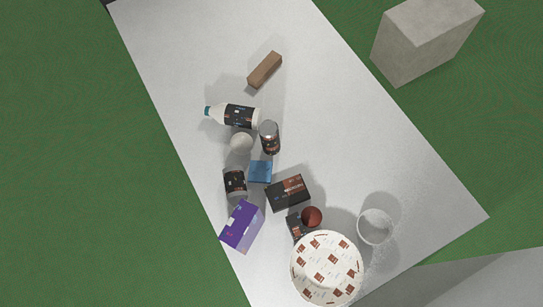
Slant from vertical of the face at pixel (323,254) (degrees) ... 90 deg
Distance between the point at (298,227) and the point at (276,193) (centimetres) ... 13.6cm
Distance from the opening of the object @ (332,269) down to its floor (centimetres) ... 4.6cm
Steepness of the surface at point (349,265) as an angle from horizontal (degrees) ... 41 deg
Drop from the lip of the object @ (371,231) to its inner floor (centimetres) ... 3.5cm
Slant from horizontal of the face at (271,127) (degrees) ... 0 deg
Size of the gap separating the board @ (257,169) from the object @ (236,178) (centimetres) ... 0.8cm
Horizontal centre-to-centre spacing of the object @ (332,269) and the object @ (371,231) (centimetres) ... 16.3cm
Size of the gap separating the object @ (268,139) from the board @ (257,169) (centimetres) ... 2.1cm
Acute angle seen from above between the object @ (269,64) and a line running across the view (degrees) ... 52 deg
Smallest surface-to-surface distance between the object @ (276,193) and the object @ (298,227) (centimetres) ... 3.6cm
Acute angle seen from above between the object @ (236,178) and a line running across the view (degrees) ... 78 deg
